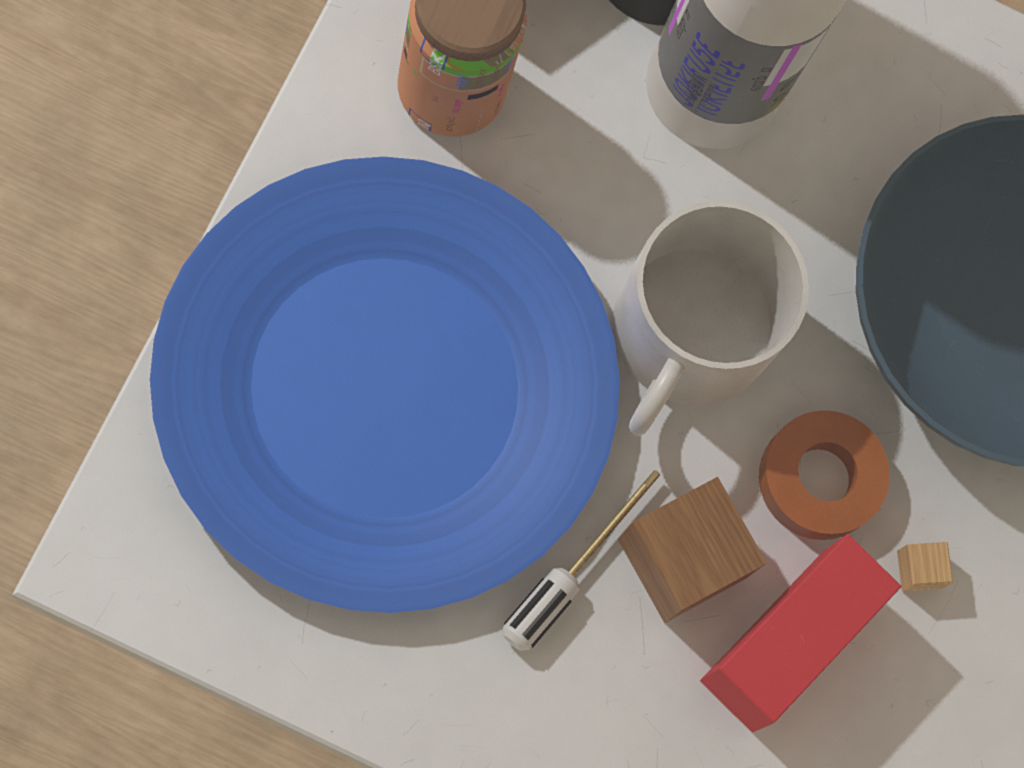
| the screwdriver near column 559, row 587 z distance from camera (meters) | 1.2 |
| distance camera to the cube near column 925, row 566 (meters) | 1.2 |
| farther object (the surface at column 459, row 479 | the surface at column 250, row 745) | surface at column 250, row 745 |
